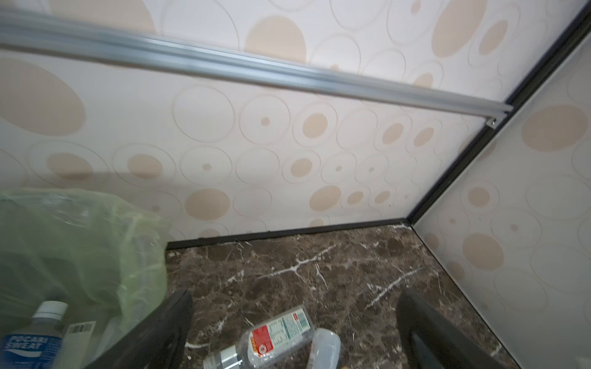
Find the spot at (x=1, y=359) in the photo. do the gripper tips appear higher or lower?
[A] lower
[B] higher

B

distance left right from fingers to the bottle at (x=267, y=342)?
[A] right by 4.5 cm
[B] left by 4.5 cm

B

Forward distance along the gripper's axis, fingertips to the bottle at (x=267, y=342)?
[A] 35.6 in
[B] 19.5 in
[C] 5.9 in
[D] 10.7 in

C

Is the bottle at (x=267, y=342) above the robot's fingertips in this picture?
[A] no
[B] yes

A

